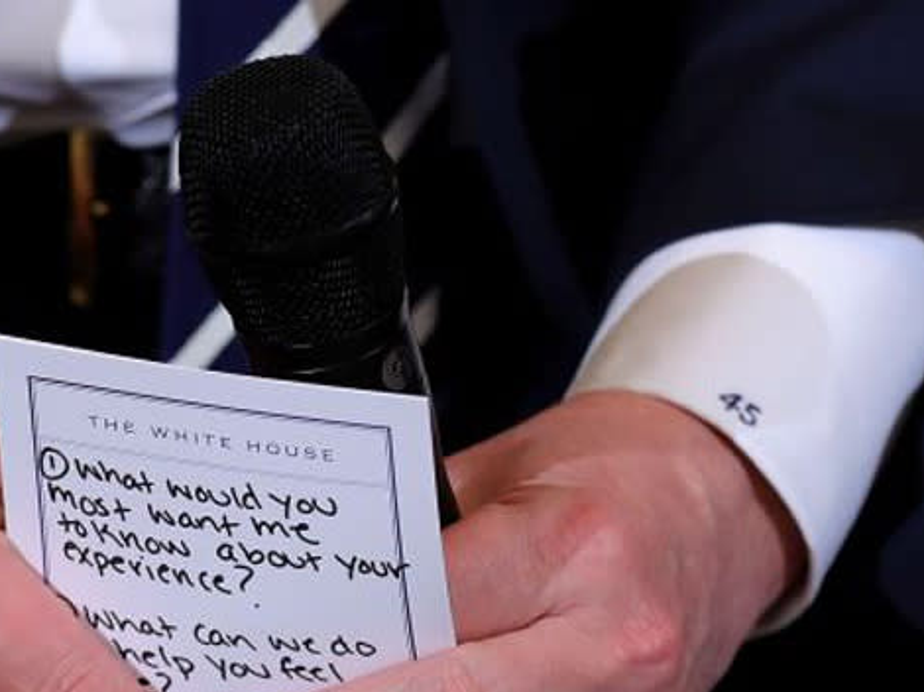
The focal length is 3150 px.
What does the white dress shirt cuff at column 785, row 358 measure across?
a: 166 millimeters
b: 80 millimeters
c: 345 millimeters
b
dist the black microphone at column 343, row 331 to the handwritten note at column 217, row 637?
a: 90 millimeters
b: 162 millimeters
a
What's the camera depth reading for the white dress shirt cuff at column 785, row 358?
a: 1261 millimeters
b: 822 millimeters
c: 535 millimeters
b
